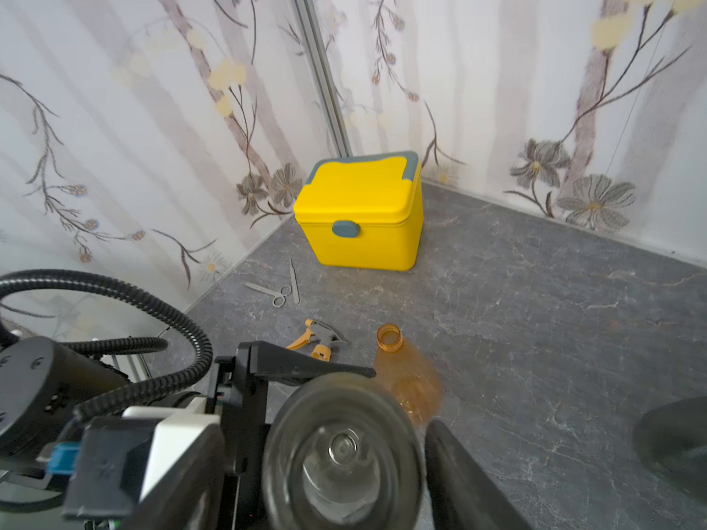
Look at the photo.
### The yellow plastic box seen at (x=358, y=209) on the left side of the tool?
No

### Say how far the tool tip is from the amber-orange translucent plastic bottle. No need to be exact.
11 in

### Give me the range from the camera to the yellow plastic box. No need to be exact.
20 in

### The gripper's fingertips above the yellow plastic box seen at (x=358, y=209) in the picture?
No

